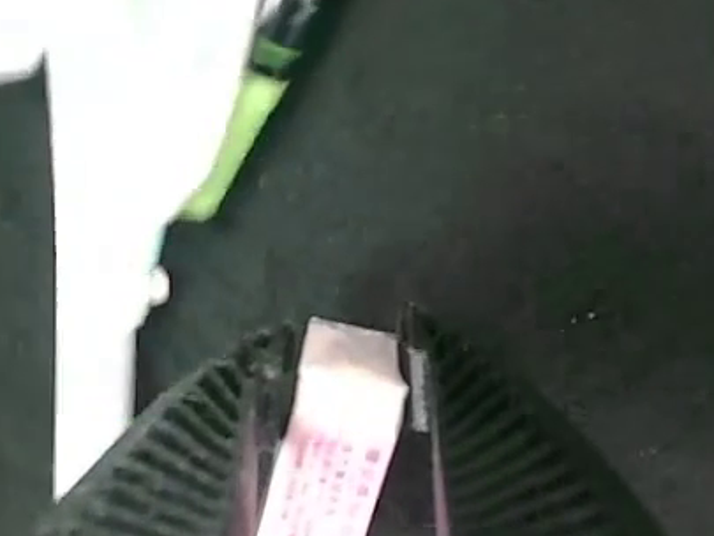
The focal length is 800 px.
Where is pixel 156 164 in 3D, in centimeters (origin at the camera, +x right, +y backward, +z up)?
(-2.9, -11.8, 1.5)

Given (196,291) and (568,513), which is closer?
(568,513)

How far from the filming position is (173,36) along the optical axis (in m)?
0.110

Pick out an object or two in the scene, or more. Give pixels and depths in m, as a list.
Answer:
- pink-and-white strip (327, 492): 0.131 m

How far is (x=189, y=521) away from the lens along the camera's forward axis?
0.092 m

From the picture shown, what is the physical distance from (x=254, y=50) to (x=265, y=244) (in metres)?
0.036

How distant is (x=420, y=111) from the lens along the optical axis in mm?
123

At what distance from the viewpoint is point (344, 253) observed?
0.137 m

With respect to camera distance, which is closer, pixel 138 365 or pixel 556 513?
pixel 556 513

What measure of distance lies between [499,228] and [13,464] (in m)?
0.108

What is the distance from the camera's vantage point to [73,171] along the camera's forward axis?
12.0cm

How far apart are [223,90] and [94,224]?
1.20 inches

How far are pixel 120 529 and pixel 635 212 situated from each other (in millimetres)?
89

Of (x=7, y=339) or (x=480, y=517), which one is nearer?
(x=480, y=517)

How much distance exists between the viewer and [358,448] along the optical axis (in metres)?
0.127

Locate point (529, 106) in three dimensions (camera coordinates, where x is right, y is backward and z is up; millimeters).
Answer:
(27, -122, 25)

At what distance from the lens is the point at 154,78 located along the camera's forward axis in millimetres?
113

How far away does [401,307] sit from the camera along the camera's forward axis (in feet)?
0.462
